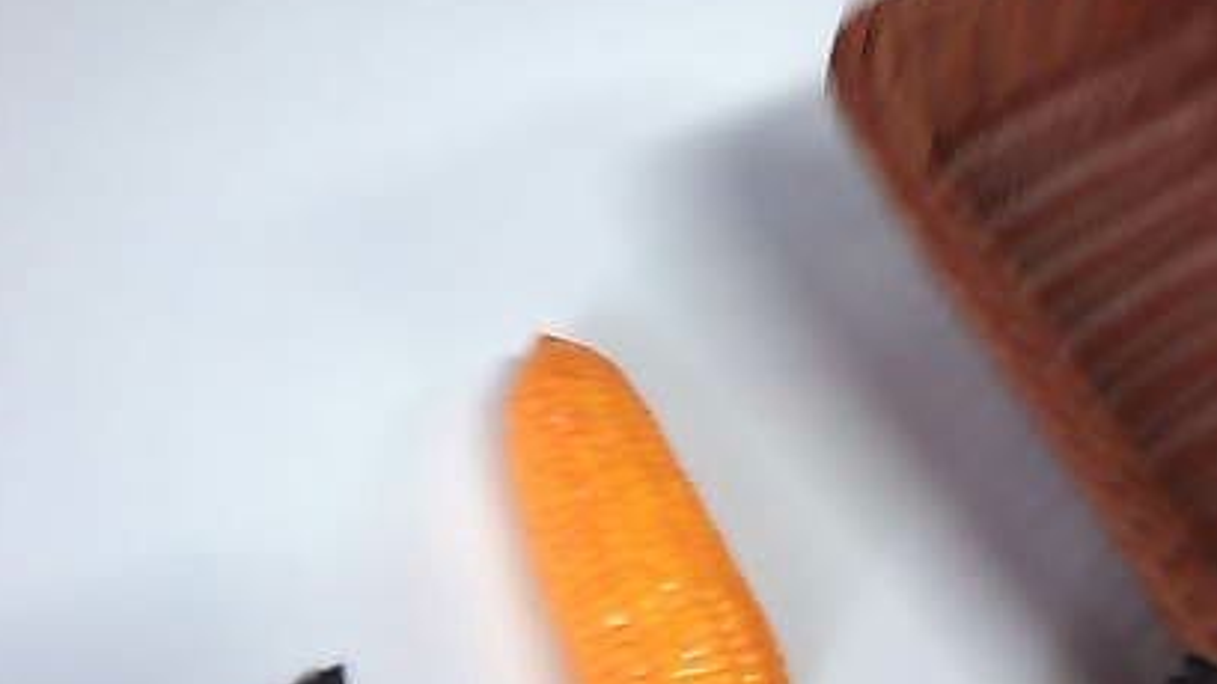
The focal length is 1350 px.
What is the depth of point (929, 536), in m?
0.406
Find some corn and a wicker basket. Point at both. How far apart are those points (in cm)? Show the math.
Corn: pixel (665, 634), depth: about 30.9 cm
Wicker basket: pixel (1188, 129), depth: about 43.5 cm
Offset in the image plane: about 21.5 cm
Depth offset = 43.5 - 30.9 = 12.6 cm
Straight-line distance = sqrt(offset in the image plane^2 + depth offset^2) = sqrt(21.5^2 + 12.6^2) = 24.9 cm
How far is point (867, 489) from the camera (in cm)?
40.8
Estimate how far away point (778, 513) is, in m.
0.394
